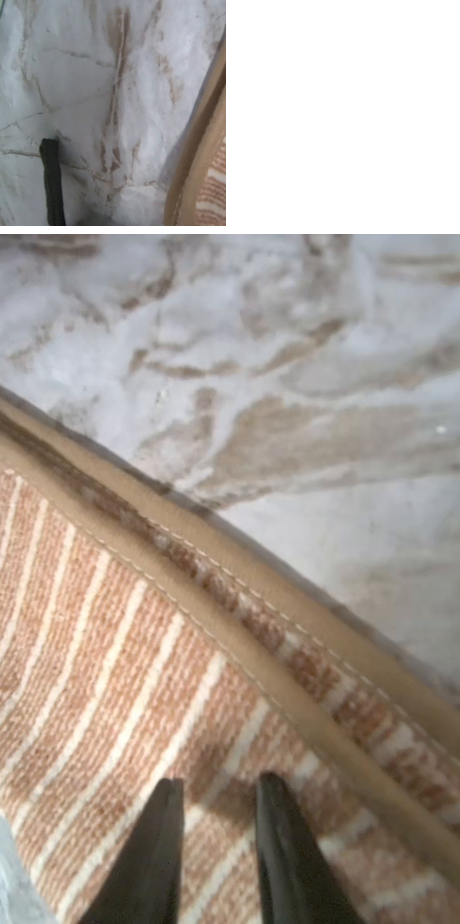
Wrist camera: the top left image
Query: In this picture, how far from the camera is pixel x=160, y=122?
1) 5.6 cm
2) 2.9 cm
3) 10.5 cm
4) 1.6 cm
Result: 3
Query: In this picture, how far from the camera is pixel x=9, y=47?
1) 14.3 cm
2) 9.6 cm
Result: 1
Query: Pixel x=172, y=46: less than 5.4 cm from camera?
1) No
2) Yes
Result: 1
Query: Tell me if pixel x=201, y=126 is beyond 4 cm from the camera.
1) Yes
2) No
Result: 1
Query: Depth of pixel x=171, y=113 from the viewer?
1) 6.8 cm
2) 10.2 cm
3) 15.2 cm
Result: 2
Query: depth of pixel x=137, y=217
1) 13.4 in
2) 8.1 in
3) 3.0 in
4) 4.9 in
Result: 4
